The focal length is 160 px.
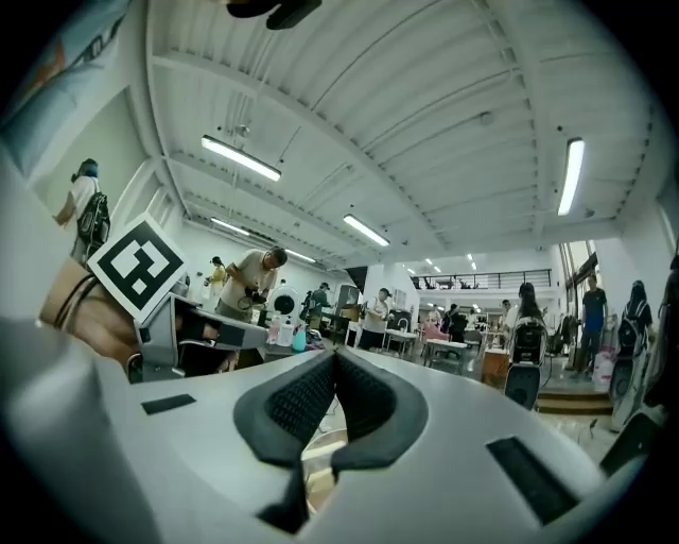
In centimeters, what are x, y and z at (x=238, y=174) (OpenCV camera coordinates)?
(-178.0, -169.0, 235.9)

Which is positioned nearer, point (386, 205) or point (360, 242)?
point (386, 205)

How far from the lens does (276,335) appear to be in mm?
926

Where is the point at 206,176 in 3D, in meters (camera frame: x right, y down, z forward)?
(-2.667, -1.876, 2.446)

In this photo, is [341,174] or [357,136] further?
[341,174]

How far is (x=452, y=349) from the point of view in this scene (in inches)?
89.15

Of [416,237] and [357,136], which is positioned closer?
[357,136]

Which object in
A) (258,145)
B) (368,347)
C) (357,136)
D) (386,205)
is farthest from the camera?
(368,347)

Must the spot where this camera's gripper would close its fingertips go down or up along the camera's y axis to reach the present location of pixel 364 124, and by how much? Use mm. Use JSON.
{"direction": "up", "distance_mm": 1534}

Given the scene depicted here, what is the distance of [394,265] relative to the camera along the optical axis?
422.9cm

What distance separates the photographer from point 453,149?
125.0cm

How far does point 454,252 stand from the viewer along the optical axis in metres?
3.024

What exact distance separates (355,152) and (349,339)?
152.99 inches

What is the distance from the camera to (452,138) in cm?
114.4

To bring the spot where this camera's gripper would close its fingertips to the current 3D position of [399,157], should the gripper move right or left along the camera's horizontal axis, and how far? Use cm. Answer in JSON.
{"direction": "right", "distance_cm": 73.3}

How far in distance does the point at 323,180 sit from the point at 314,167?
261 mm

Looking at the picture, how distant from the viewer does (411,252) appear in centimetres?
384.7

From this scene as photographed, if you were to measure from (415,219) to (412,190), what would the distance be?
497 mm

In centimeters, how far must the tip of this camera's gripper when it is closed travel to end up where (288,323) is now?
97.6

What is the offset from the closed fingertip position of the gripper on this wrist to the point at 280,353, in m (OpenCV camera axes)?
(-0.312, 0.418, 0.704)

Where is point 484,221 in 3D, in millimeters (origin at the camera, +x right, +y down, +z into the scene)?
(2471, -803, 2085)

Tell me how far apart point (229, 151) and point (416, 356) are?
4.801 meters

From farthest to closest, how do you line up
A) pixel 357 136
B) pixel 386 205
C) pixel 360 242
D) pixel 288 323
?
1. pixel 360 242
2. pixel 386 205
3. pixel 357 136
4. pixel 288 323

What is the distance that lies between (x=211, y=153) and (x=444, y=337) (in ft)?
18.457

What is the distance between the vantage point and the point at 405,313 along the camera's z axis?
357.4cm

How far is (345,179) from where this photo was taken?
213.9cm

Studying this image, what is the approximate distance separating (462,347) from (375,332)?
1.573 m
